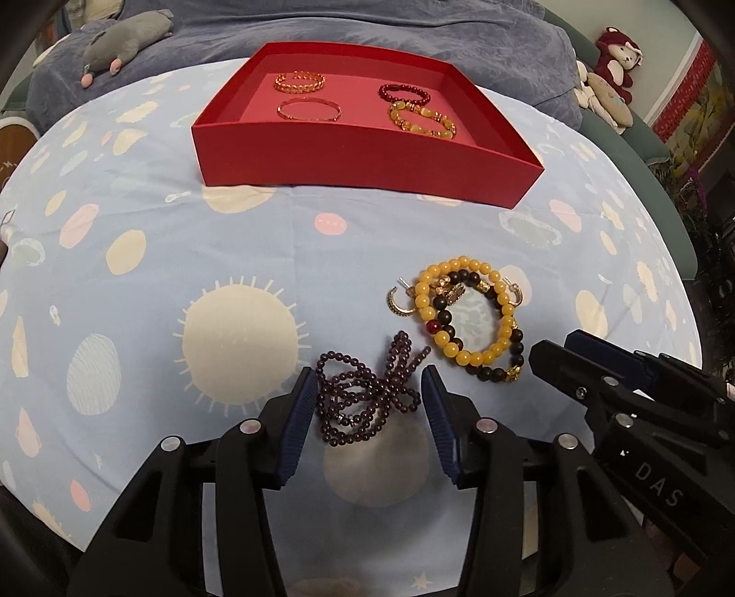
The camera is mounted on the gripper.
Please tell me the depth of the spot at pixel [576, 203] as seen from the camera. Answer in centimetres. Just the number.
25.3
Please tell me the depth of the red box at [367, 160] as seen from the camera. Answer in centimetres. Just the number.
16.0
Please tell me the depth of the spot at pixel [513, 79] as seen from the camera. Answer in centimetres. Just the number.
68.8
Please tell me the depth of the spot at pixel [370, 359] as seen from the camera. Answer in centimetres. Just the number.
13.4
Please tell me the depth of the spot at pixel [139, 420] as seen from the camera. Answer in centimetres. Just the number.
9.5
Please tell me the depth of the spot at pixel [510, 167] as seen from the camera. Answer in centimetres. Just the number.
16.6
